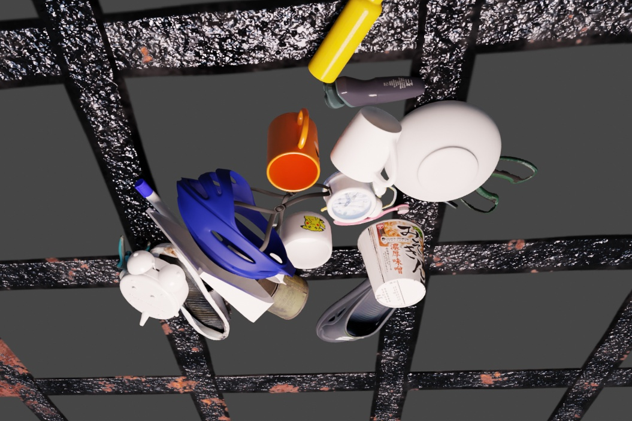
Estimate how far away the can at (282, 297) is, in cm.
109.0
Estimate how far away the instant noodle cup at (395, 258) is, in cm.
99.6
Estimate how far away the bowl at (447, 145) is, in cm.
83.9
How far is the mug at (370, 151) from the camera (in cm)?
81.4
